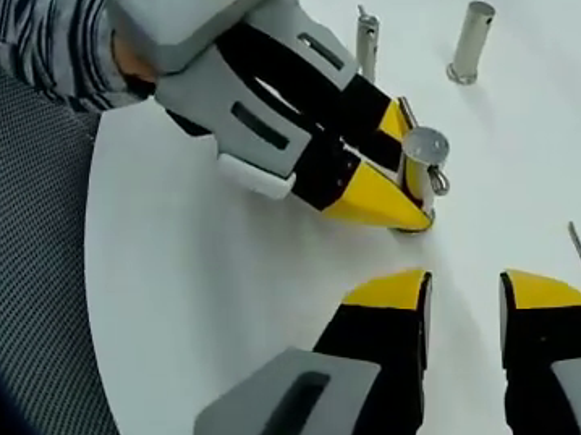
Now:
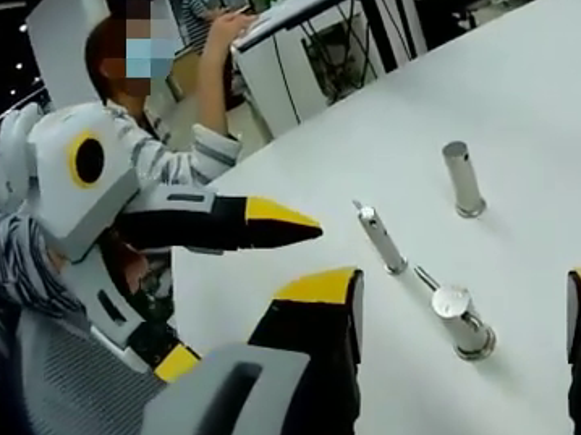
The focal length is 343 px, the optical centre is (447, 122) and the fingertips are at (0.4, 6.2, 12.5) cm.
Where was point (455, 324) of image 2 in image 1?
[417, 169]
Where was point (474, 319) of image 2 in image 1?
[442, 177]
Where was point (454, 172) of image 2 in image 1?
[468, 29]
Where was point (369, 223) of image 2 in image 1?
[366, 31]
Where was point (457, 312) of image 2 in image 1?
[425, 161]
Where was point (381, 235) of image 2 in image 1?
[370, 49]
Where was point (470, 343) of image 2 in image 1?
[422, 194]
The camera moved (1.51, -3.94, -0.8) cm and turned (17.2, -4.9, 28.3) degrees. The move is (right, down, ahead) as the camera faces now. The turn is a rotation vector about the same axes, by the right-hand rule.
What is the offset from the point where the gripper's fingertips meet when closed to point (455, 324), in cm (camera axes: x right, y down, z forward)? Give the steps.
Match in image 1: (417, 169)
Lens distortion: too large to triangulate
Depth by eye ≈ 14.6 cm
Right of the camera ≈ 0.4 cm
Down from the camera ≈ 9.8 cm
Offset = (right, down, depth) - fingertips = (0.4, 9.8, 14.6) - (0.4, 6.2, 12.5) = (0.0, 3.6, 2.1) cm
If I closed now, would that point be between the fingertips? no
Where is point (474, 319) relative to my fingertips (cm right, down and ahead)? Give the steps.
Match in image 1: (442, 177)
Lens distortion: too large to triangulate
Depth by eye ≈ 15.1 cm
Right of the camera ≈ 1.4 cm
Down from the camera ≈ 9.9 cm
Offset = (right, down, depth) - fingertips = (1.4, 9.9, 15.1) - (0.4, 6.2, 12.5) = (1.0, 3.7, 2.6) cm
If I closed now, would that point be between the fingertips? no
